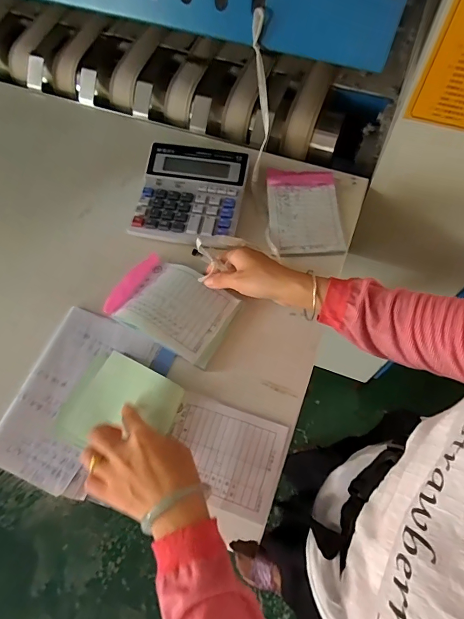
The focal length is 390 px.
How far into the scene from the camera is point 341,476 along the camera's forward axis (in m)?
0.425

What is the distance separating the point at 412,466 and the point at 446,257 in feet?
1.691

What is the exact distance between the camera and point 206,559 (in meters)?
0.308

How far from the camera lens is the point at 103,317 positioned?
0.525 meters

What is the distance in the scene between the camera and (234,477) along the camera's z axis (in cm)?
42.5

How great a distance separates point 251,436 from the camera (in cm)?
44.6

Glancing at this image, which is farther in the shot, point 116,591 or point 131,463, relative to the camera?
point 116,591

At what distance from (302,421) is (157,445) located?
1.058m

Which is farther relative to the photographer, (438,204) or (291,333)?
(438,204)

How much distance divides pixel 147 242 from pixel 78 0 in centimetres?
36.2

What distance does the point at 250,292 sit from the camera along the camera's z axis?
44.7 cm

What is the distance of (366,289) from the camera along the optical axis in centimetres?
40.6

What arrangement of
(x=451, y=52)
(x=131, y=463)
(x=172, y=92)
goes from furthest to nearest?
(x=172, y=92) → (x=451, y=52) → (x=131, y=463)

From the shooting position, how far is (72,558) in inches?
46.26

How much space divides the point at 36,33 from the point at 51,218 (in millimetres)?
432

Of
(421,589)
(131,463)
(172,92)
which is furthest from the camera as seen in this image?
(172,92)

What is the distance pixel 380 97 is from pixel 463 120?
0.214 meters

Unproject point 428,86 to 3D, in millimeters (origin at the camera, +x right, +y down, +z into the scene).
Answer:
(236, -268, 468)

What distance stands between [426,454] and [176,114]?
0.657m

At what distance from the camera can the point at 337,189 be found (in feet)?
1.994

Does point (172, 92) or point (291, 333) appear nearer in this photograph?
point (291, 333)

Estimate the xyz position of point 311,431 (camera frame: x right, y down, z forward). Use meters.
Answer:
(0.273, 0.419, 1.337)

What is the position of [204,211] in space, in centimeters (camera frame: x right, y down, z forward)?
(-4.1, -14.5, 57.4)
